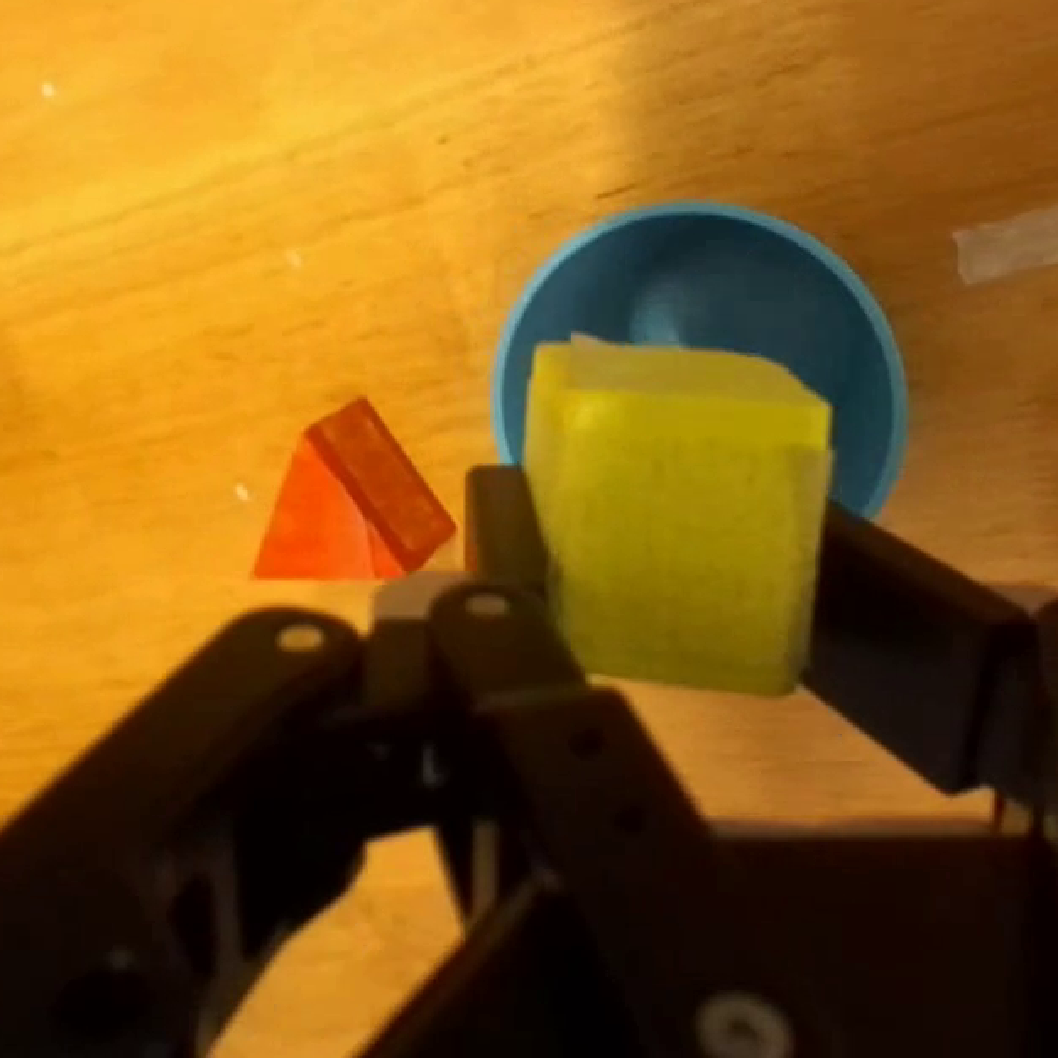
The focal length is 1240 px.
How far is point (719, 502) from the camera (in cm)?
13.3
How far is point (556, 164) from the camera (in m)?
0.31
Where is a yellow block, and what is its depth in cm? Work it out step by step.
Location: (680, 460)
Endpoints: (535, 500), (819, 531)
Apparent size = √((819 − 535)² + (531 − 500)²) = 286 px
Actual size ≈ 3.1 cm
Depth = focal length × actual size / apparent size = 1240 × 3.1 / 286 = 13.4 cm
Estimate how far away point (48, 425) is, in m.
0.39
